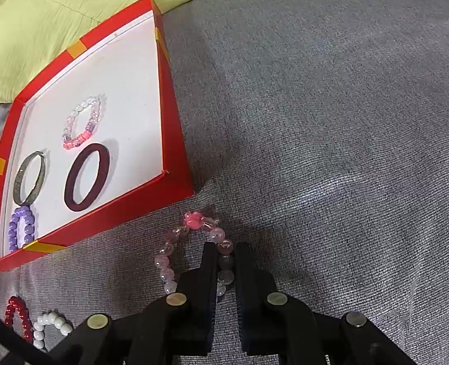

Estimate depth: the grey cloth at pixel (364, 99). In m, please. 0.137
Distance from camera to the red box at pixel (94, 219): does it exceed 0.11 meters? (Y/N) Y
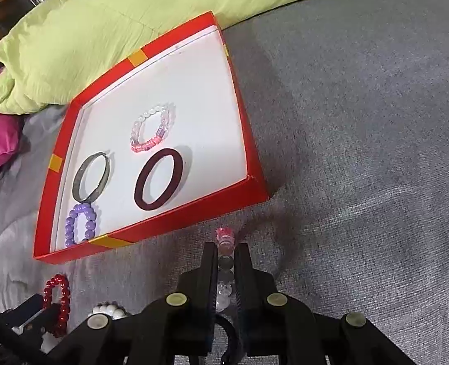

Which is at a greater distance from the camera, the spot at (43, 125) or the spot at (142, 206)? spot at (43, 125)
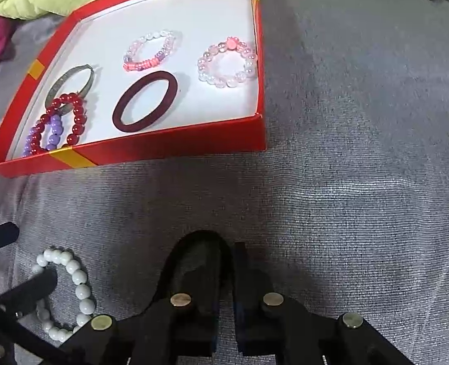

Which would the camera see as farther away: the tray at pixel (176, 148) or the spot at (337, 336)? tray at pixel (176, 148)
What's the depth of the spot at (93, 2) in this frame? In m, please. 0.265
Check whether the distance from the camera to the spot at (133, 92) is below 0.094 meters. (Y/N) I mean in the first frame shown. N
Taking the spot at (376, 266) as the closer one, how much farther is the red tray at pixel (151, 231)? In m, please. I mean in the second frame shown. 0.062
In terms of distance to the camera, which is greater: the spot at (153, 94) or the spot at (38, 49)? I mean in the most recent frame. spot at (38, 49)
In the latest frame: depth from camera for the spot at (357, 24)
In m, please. 0.185
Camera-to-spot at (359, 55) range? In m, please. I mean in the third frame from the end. 0.151
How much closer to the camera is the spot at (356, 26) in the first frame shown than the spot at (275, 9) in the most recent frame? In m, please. 0.044
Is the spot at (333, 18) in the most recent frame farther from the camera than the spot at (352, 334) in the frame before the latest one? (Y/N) Y
